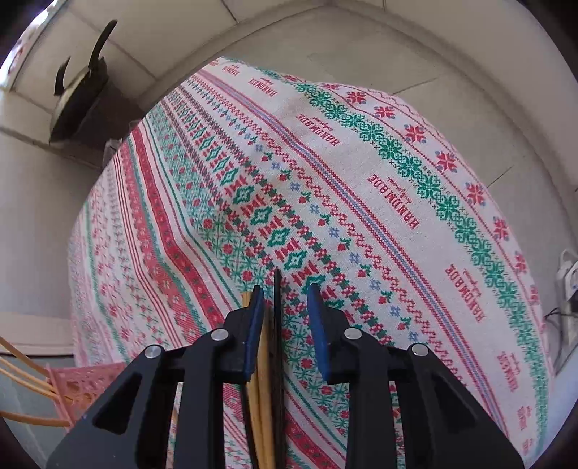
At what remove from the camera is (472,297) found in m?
0.091

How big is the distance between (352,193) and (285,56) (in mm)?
696

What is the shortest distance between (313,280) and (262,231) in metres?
0.044

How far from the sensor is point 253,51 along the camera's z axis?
1.975 feet

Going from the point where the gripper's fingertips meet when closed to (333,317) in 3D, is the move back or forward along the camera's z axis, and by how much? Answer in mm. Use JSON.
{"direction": "back", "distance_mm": 37}

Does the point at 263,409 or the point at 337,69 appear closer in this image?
the point at 263,409

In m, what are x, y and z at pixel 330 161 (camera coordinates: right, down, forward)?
(0.029, -0.049, 0.134)

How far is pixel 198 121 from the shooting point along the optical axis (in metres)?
0.180

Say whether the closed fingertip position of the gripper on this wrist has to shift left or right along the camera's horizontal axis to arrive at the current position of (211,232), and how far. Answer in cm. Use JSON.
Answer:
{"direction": "left", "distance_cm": 5.2}

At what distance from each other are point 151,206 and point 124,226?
51mm

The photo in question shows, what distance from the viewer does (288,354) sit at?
0.400 feet

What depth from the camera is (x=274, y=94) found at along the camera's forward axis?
15.2 centimetres

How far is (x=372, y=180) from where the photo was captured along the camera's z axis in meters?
0.125

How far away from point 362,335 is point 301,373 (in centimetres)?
6.2

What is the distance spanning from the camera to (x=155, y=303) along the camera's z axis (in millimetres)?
162

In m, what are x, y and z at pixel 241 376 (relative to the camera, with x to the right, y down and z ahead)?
(-0.015, 0.046, 0.063)

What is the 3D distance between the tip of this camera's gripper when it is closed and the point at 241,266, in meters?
0.037

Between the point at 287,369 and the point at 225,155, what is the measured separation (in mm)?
154

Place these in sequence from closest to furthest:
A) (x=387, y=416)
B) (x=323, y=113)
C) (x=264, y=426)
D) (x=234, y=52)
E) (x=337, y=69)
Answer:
1. (x=387, y=416)
2. (x=264, y=426)
3. (x=323, y=113)
4. (x=337, y=69)
5. (x=234, y=52)

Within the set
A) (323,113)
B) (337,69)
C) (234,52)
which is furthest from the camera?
(234,52)

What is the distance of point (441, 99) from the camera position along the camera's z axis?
1.172 ft

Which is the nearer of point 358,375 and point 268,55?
point 358,375

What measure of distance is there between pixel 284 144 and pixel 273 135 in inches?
0.43

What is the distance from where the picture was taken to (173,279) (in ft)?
0.517

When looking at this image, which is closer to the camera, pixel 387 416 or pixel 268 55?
pixel 387 416

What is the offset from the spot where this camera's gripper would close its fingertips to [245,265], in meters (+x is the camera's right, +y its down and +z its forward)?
(-0.027, -0.020, 0.012)

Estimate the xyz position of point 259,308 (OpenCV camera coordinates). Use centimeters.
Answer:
(-1.2, 3.4, 10.3)
